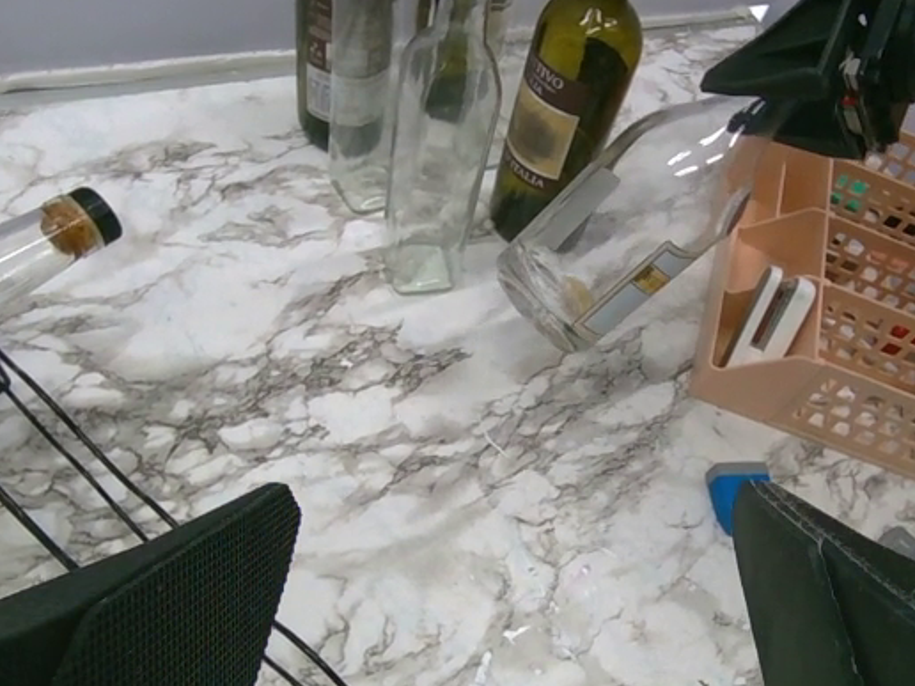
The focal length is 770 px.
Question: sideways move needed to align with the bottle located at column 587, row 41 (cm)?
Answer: right: 3.5

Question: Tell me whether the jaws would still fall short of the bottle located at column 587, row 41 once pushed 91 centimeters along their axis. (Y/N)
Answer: N

